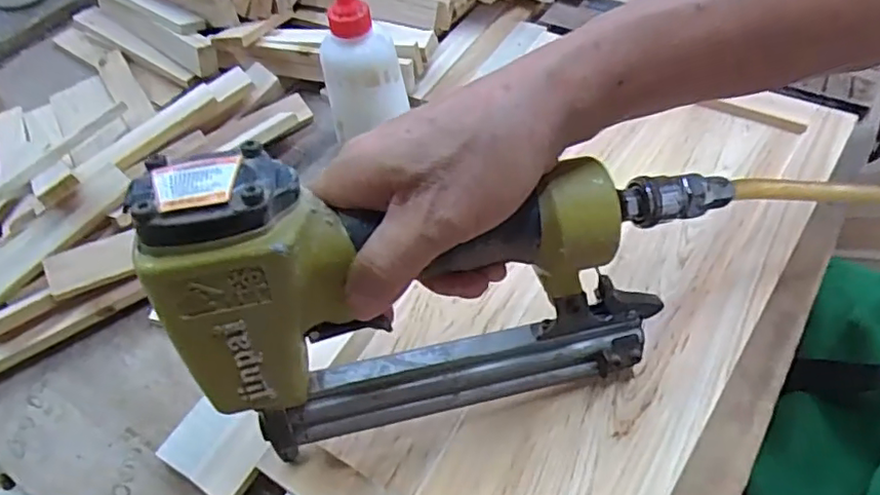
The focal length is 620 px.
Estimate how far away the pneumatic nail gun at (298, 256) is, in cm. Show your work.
Edge pixels: (139, 177), (728, 203)
Actual size ≈ 27.0 cm
Apparent size = sqrt((728 - 139)^2 + (203 - 177)^2) = 590 px
Distance from the camera = focal length * actual size / apparent size = 620 * 27.0 / 590 = 28.4 cm
